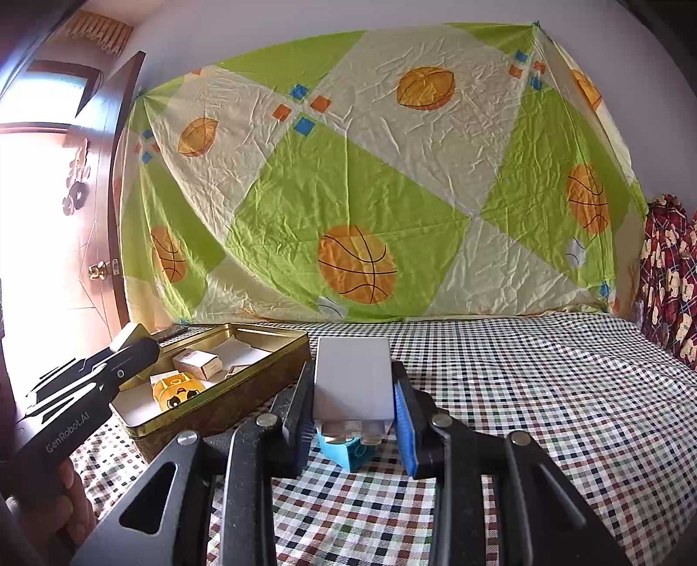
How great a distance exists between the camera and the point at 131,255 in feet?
2.012

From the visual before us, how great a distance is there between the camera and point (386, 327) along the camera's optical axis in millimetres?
541

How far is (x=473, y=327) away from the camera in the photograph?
47.6 cm

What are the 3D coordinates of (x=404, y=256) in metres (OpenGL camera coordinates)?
(0.100, 0.084, -0.503)

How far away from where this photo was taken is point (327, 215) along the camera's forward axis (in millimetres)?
511

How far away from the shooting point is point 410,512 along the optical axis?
13.6 cm

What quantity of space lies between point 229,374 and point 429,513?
28.8cm

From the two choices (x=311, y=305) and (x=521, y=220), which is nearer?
(x=521, y=220)

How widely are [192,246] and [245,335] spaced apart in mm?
319

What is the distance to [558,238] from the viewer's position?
0.429 m

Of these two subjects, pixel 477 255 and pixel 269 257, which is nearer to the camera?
pixel 477 255

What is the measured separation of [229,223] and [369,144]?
351mm

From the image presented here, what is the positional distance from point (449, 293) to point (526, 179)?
29.8 cm

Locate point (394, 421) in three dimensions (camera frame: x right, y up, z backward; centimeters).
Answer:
(1.6, -4.6, -9.3)

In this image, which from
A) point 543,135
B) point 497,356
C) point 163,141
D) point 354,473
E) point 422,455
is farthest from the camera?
point 163,141

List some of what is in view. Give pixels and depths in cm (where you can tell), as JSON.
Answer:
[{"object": "tabletop", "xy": [544, 392], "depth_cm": 23.9}, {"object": "yellow toy", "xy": [176, 389], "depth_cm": 23.4}, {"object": "white box", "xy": [352, 379], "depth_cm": 10.4}, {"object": "blue toy brick", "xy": [348, 448]}]

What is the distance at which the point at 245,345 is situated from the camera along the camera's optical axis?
45.7 centimetres

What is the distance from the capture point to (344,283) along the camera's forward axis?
1.754ft
